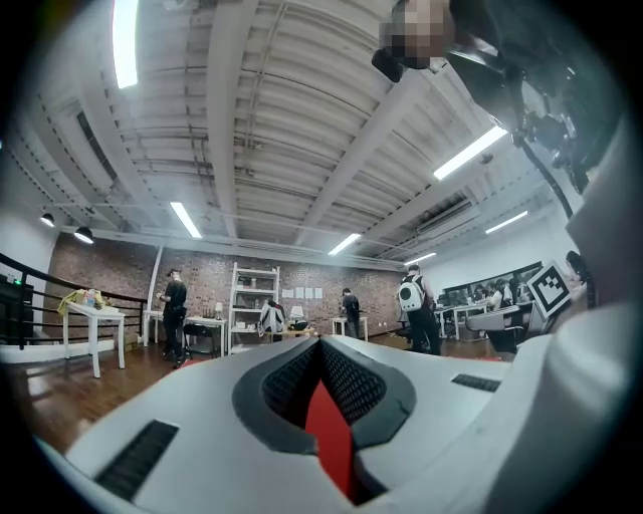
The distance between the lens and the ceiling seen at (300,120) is 1.4m.
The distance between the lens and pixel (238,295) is 3.4m.
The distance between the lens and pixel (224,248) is 3.6m.
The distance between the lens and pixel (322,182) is 2.4m.
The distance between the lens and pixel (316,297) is 4.2m.
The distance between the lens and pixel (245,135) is 1.5m.
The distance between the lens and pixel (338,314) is 4.3m.
